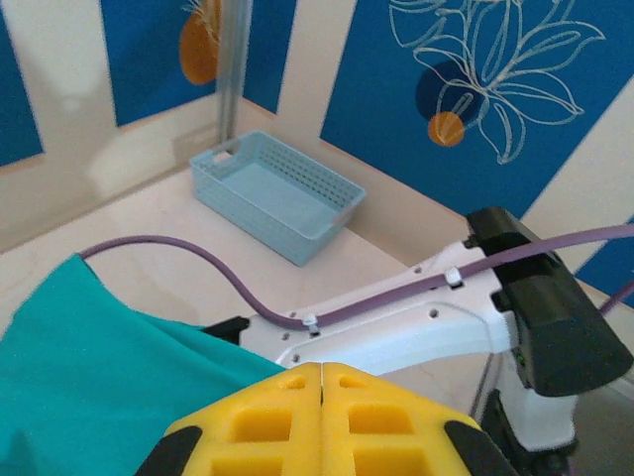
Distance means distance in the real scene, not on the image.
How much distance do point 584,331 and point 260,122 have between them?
2.573 ft

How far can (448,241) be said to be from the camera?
2.525 feet

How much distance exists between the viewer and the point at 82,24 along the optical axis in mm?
536

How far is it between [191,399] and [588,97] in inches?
24.58

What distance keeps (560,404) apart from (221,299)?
467mm

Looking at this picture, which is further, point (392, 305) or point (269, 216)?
point (269, 216)

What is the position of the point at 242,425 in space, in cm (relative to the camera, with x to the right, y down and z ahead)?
(-1.4, 3.4, 7.0)

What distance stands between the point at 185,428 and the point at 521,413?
415 mm

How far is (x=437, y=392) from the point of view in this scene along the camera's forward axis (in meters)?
0.595

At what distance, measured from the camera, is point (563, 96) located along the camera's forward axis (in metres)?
0.557

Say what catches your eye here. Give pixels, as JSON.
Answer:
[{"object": "shirt", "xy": [90, 377]}]

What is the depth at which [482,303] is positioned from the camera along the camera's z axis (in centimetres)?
22.6

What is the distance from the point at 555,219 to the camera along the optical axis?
0.645m

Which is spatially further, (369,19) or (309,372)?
(369,19)

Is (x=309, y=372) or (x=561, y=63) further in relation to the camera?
(x=561, y=63)

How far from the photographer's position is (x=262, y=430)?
7.4 cm

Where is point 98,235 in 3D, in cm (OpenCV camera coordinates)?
(-37.2, -0.3, 65.8)

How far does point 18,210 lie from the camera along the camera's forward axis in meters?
0.596
